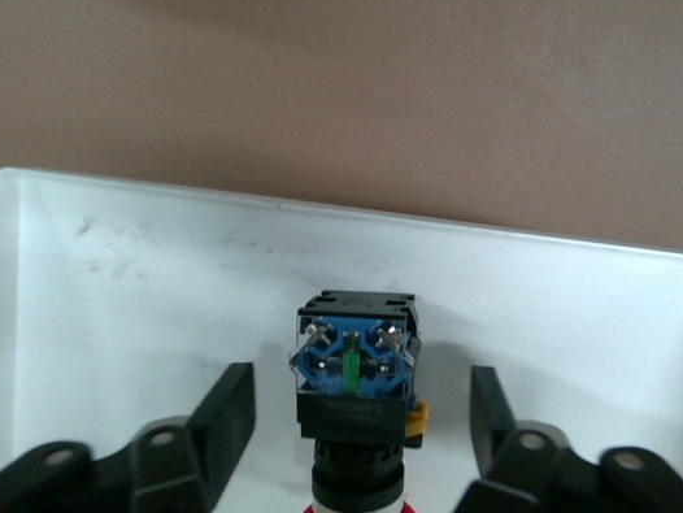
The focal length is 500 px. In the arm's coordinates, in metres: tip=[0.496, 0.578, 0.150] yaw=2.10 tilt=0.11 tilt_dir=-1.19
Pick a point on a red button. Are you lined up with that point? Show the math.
Red button: pixel (356, 377)
Going straight down, the gripper lands at: (364, 386)
Offset right in the picture ≈ 0.001 m
Offset up in the picture ≈ 0.011 m
Picture right, in the arm's axes = (cos(yaw), sin(yaw)) = (cos(2.10), sin(2.10)) = (-0.505, 0.863)
Picture up, in the arm's axes = (-sin(yaw), cos(yaw)) = (-0.863, -0.505)
Move = offset right × picture right + offset up × picture up = 0.001 × (-0.505, 0.863) + 0.011 × (-0.863, -0.505) = (-0.010, -0.005) m
Goal = tip + move = (0.496, 0.578) + (-0.010, -0.005) = (0.486, 0.573) m
Length of the move = √((-0.010)² + (-0.005)²) = 0.011 m
Lined up (within 0.02 m)? 0.011 < 0.02, so yes
